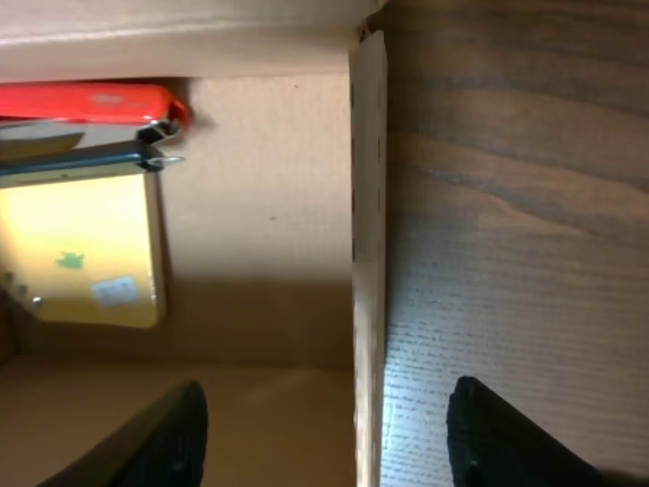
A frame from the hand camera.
<question>depth check: the spot at x=244, y=323 vs the spot at x=583, y=171, which is farther</question>
<answer>spot at x=244, y=323</answer>
<question>In terms of distance to the camera, which is greater: the spot at x=249, y=479 or the spot at x=428, y=435?</question>
<answer>spot at x=428, y=435</answer>
<question>What is the distance between the camera and the spot at x=258, y=121? [m]</question>
<answer>0.188</answer>
